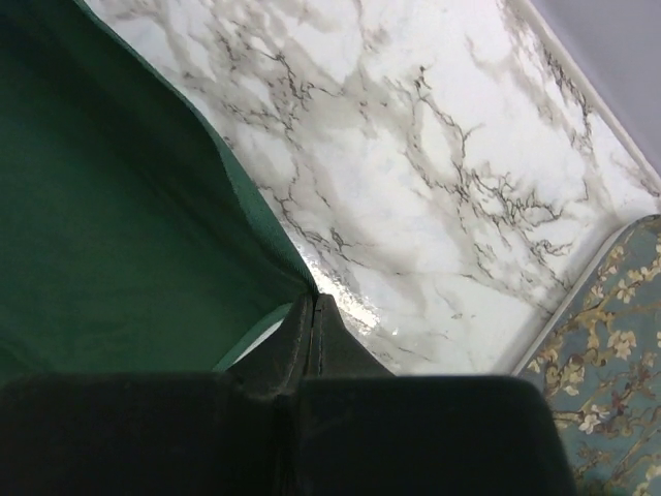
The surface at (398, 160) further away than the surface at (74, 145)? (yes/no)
yes
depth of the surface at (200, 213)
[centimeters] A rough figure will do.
24cm
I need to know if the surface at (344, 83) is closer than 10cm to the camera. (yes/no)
no
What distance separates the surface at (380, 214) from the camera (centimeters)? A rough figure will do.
27cm
